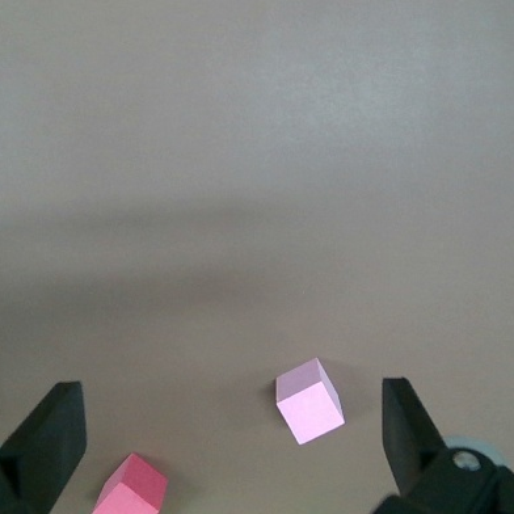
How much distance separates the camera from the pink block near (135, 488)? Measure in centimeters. Close to 61 cm.
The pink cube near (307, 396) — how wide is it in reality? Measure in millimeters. 65 mm or so.
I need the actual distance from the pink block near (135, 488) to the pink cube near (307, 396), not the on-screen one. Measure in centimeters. It comes to 24 cm.
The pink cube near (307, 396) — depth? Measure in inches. Depth: 23 in.
